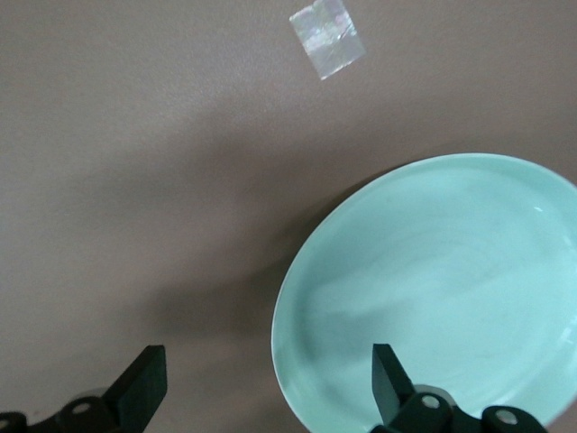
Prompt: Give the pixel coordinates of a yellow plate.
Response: no yellow plate in this image

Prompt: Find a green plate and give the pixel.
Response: (441, 290)

